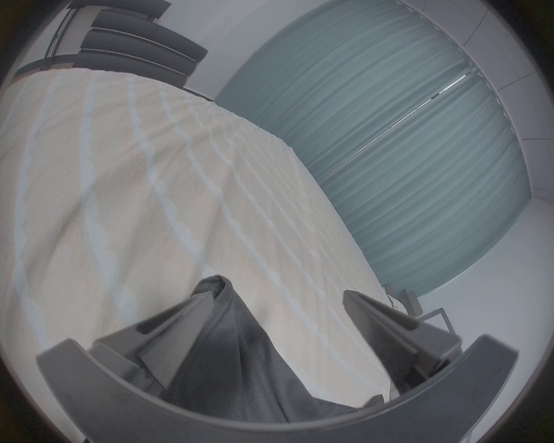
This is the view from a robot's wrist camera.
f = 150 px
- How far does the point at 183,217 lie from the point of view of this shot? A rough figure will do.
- ~14 cm
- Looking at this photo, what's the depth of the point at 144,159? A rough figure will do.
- ~13 cm
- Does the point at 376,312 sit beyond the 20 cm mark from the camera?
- no
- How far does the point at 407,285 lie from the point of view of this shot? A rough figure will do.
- ~123 cm
